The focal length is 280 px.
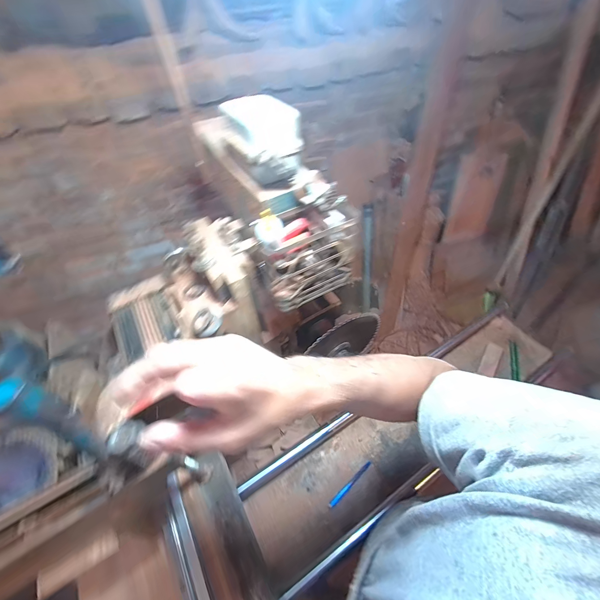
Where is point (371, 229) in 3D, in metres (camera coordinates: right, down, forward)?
(0.353, -0.352, 1.378)

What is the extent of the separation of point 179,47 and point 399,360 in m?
1.029

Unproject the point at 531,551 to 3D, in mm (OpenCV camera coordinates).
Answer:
(142, 155, 171)

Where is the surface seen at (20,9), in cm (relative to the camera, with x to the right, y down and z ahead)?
(-75.6, -78.6, 74.8)

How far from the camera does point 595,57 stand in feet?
3.701

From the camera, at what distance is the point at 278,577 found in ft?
1.878

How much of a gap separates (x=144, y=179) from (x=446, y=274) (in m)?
1.628

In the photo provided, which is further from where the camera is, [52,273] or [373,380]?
[52,273]

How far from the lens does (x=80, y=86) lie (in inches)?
28.91

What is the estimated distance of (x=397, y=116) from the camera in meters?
1.125

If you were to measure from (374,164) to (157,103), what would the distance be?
33.65 inches

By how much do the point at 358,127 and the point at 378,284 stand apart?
0.761 m

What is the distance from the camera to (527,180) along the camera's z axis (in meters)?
1.469

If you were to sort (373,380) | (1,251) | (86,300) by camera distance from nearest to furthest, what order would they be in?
(373,380)
(1,251)
(86,300)

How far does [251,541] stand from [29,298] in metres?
1.282

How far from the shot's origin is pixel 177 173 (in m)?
1.030

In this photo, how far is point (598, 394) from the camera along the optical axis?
1458 mm

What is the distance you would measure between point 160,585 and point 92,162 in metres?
1.146

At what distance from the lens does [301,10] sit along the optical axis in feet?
2.577

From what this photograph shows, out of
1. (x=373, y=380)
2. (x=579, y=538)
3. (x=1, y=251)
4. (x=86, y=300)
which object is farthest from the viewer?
(x=86, y=300)

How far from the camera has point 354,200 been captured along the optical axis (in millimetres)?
1313

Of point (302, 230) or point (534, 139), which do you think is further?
point (534, 139)

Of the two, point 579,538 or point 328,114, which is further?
point 328,114
